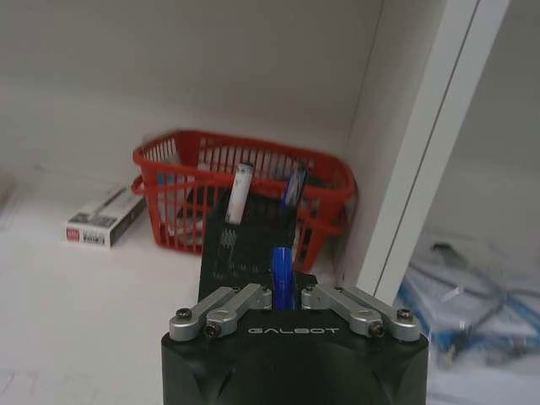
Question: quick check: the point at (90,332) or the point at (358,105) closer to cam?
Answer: The point at (90,332)

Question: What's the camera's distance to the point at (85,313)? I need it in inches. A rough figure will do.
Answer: 12 inches

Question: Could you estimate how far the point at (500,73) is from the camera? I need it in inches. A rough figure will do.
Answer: 17 inches

